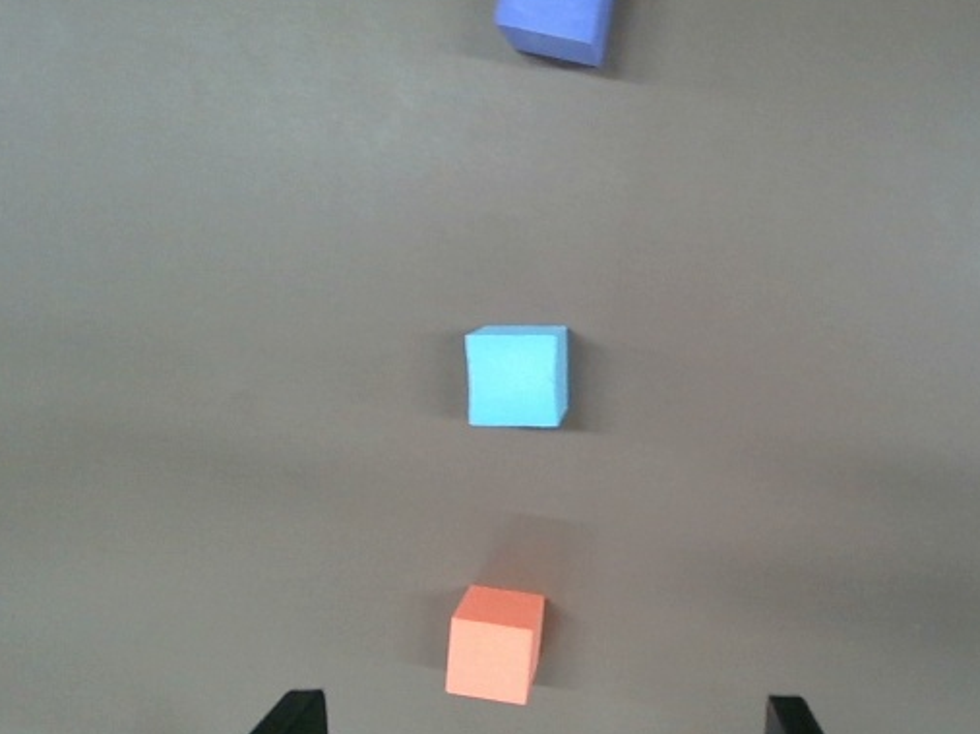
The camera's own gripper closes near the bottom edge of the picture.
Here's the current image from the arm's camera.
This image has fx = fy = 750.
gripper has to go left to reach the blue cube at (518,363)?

Yes

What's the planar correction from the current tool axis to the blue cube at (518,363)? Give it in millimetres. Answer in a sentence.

To line the gripper up with the blue cube at (518,363) in its own frame, it should move 41 mm left and 71 mm up.

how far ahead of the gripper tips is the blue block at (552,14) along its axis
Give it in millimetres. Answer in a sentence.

In the pointing direction, the distance still to close between the jaws and the blue block at (552,14) is 311 mm.

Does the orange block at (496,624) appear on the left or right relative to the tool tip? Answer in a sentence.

To grasp the orange block at (496,624), the jaws have to slide left.

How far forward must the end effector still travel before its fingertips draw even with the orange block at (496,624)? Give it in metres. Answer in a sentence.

The approach-axis offset between the TCP and the orange block at (496,624) is 0.371 m.

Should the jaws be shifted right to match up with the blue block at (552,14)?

No

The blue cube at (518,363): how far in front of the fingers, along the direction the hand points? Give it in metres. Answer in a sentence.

The forward offset of the blue cube at (518,363) from the gripper's fingertips along the gripper's axis is 0.330 m.

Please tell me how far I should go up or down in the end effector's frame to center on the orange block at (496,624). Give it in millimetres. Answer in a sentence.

For the arm to point straight at the orange block at (496,624), its up/down shift in the gripper frame is 119 mm down.

